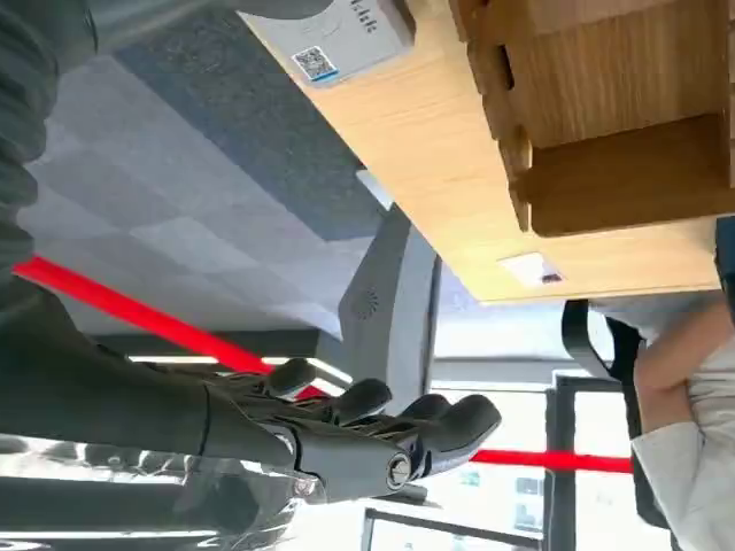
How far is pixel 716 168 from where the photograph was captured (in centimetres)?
24.1

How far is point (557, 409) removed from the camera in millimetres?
3239

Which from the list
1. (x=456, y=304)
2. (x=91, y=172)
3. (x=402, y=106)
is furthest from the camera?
(x=456, y=304)

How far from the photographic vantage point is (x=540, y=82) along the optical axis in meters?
0.273

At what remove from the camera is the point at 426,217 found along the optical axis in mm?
536

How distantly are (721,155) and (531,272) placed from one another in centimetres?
38.0

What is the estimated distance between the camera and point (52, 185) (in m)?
2.195

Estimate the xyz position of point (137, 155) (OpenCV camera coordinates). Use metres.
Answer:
(-0.870, -0.454, 1.874)

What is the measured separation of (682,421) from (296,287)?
217.1cm

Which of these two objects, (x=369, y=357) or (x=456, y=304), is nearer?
(x=369, y=357)

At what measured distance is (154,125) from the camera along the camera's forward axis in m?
1.695

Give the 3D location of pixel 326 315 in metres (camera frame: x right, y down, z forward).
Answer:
(-0.254, 0.247, 3.100)

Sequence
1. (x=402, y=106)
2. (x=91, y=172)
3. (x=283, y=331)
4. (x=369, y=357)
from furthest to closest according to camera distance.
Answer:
1. (x=283, y=331)
2. (x=91, y=172)
3. (x=369, y=357)
4. (x=402, y=106)

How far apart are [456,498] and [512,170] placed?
345.0 cm

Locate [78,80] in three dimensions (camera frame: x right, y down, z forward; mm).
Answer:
(-904, -610, 1547)

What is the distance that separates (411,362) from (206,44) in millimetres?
1061

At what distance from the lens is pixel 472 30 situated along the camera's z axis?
0.235 m

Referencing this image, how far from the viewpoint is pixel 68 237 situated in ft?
8.764

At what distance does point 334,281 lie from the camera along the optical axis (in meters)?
2.615

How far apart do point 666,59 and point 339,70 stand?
0.626 ft

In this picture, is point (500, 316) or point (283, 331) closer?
point (500, 316)

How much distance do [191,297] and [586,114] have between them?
10.561ft

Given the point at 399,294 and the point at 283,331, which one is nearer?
the point at 399,294
